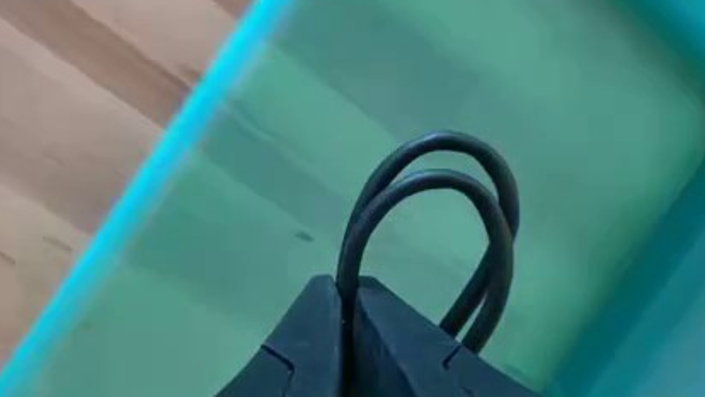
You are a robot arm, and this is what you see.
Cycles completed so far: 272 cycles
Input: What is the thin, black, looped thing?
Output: A cable or cord
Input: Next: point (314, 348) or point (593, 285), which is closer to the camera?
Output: point (314, 348)
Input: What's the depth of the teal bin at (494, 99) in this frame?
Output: 20.8 cm
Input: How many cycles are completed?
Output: 272 cycles
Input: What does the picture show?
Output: A dark gripper holds a looped black cord over a translucent teal bin on a wooden surface.
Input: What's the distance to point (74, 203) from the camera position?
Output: 17.6 cm
